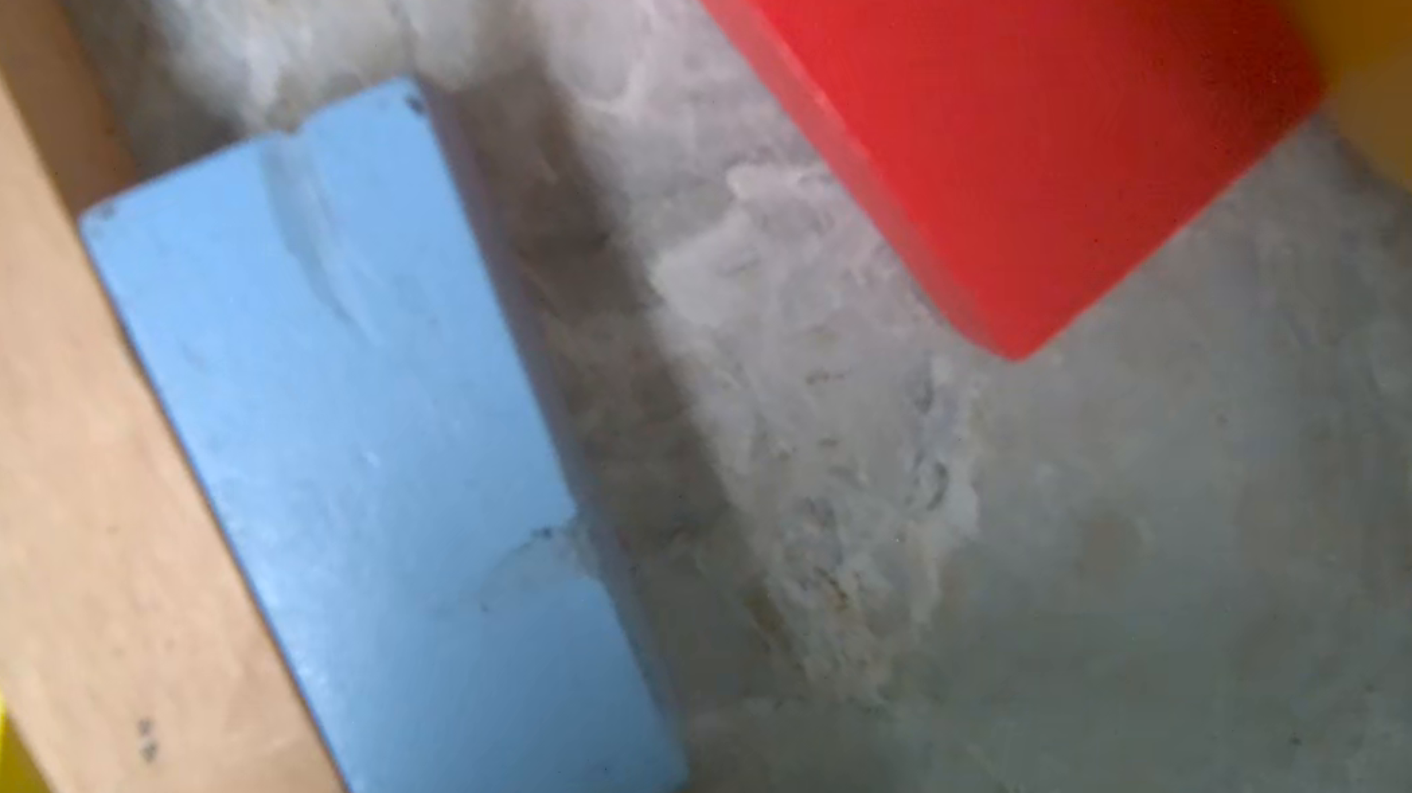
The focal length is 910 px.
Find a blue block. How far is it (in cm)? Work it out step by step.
Location: (300, 270)
Endpoints: (238, 560), (562, 424)
Size in pixels = sqrt((562 - 238)**2 + (560 - 424)**2) = 351 px
Real size ~ 2.9 cm
Depth = focal length * real size / size in pixels = 910 * 2.9 / 351 = 7.5 cm
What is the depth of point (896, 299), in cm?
8.6
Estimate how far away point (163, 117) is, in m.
0.081
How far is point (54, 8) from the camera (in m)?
0.075
